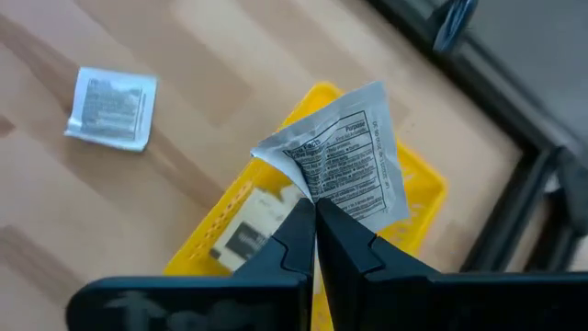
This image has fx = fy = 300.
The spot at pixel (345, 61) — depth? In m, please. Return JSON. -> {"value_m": 0.264}
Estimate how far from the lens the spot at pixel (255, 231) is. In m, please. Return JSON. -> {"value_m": 0.201}
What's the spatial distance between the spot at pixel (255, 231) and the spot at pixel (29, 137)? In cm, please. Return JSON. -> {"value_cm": 16.2}
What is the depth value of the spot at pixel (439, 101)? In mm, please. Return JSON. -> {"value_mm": 281}
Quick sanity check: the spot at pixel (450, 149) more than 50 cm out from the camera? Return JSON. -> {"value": false}
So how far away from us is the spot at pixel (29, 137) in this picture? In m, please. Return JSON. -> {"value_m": 0.196}
